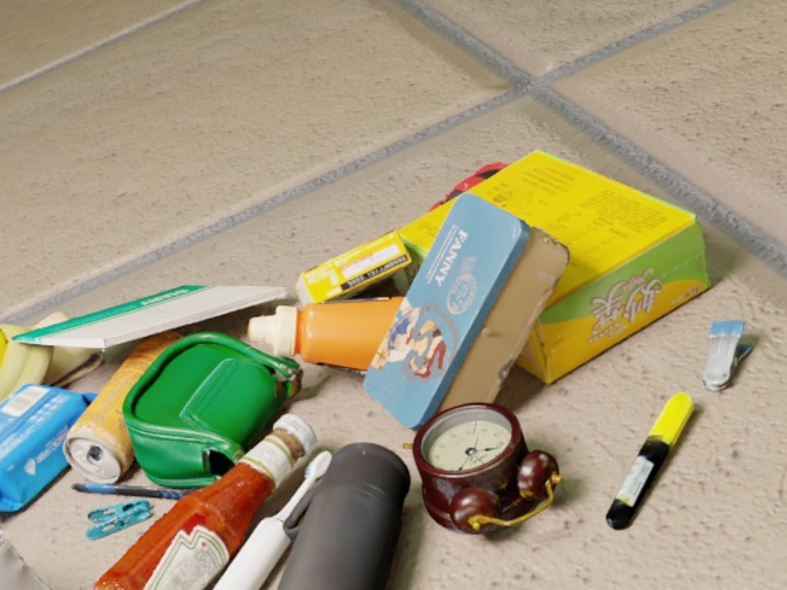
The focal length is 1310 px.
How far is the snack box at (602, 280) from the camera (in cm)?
105.2
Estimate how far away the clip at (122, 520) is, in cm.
103.5
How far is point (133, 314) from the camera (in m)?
1.182
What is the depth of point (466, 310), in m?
0.920
